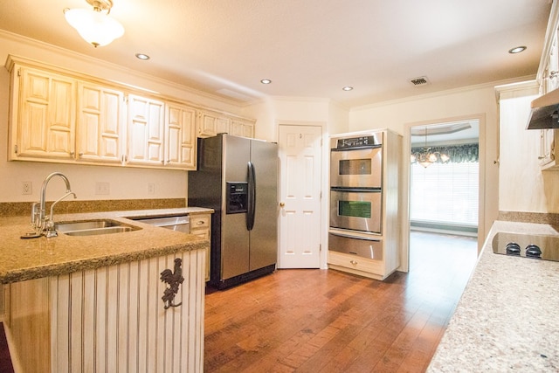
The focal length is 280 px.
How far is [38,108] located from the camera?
90.8 inches

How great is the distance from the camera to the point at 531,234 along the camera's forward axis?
1.85 m

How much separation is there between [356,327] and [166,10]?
114 inches

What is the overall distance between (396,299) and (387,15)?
266cm

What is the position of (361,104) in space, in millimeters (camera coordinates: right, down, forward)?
(1253, -1259, 4230)

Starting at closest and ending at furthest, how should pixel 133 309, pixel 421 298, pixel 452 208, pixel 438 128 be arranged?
pixel 133 309 < pixel 421 298 < pixel 438 128 < pixel 452 208

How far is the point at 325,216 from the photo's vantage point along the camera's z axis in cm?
396

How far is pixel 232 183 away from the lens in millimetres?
3230

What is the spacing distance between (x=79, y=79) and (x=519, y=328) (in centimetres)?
330

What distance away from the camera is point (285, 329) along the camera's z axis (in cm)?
229

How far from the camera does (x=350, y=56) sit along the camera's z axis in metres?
2.67

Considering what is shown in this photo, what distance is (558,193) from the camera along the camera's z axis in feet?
7.04

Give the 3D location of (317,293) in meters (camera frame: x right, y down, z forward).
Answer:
(0.42, 1.18, 3.03)

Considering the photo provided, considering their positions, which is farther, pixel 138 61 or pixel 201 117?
pixel 201 117

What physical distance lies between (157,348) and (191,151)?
95.4 inches

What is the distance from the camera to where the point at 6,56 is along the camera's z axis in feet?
7.80

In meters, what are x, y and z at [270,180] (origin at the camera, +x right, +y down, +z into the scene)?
(-0.12, -0.08, 3.65)

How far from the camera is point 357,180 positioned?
3.67 m

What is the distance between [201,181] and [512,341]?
3.21 m

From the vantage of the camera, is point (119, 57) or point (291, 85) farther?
point (291, 85)

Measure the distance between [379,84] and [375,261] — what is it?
7.23ft

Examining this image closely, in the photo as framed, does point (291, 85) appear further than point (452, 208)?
No

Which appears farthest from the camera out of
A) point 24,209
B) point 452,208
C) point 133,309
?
point 452,208
